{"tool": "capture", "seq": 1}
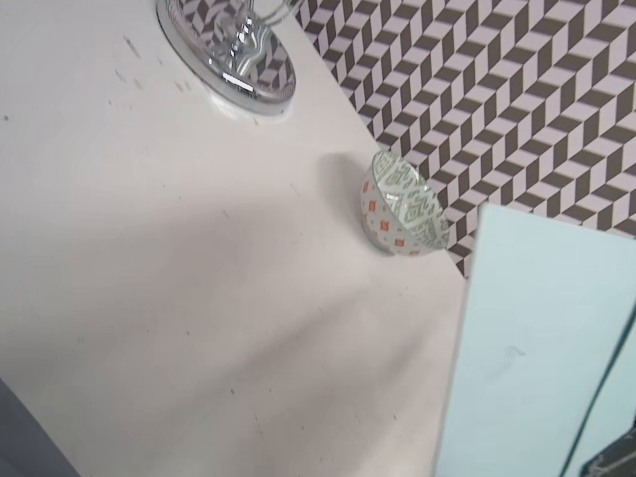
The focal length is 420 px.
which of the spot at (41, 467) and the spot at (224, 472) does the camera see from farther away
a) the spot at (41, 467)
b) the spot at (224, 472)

b)

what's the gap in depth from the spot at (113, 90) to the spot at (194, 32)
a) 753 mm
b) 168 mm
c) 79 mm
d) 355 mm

c)

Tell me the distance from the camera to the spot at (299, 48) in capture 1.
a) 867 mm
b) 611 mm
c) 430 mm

b)

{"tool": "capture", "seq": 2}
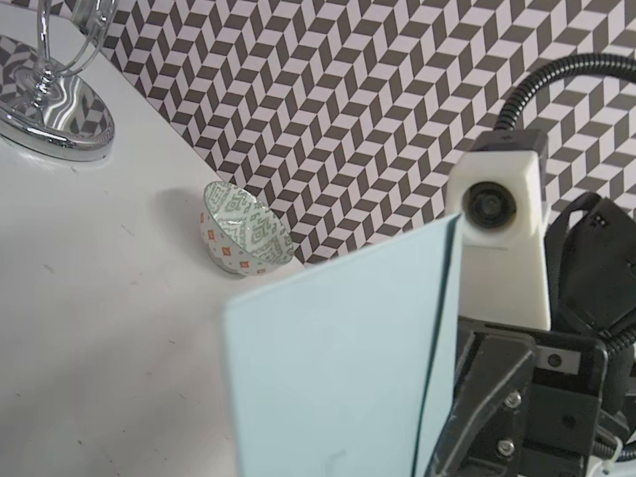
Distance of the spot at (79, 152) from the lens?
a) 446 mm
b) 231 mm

a)

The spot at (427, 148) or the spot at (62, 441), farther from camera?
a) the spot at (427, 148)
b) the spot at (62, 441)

a)

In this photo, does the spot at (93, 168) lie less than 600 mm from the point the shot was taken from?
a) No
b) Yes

b)

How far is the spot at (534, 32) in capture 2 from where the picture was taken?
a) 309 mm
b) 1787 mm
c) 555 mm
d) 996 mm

c)

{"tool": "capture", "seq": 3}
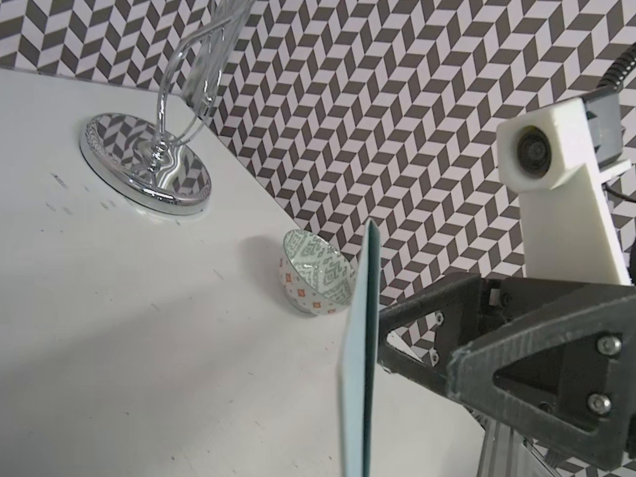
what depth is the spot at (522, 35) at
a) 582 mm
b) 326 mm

a)

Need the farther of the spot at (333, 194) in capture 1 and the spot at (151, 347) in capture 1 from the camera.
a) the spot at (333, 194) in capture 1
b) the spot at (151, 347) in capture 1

a)

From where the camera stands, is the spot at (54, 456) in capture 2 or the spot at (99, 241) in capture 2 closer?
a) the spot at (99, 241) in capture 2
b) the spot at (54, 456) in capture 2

b)

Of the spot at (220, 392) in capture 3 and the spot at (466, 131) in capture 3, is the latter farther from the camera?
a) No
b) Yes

b)

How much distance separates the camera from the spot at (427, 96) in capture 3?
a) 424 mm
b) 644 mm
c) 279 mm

b)

